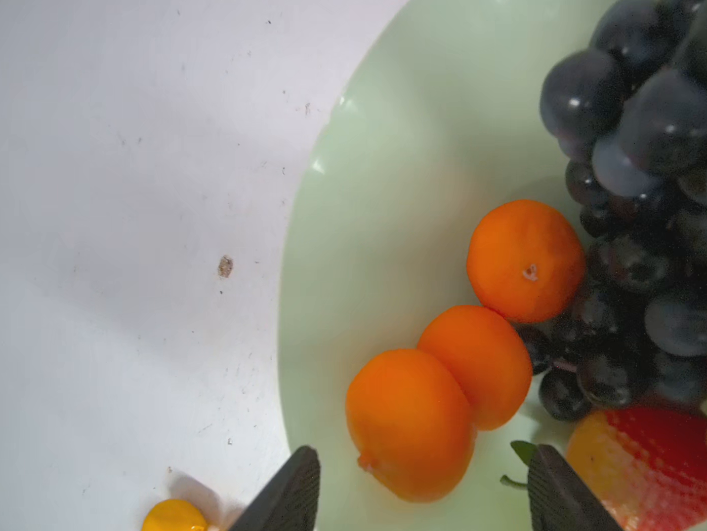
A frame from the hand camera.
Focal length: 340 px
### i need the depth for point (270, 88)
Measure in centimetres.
approximately 17.7 cm

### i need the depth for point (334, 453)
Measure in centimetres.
approximately 11.3 cm

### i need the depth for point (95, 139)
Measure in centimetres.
approximately 23.7 cm

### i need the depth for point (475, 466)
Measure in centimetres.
approximately 12.3 cm

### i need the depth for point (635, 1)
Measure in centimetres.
approximately 6.9 cm

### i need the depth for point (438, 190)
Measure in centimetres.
approximately 11.8 cm

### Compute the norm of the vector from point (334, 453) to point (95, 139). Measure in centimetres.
approximately 24.0 cm

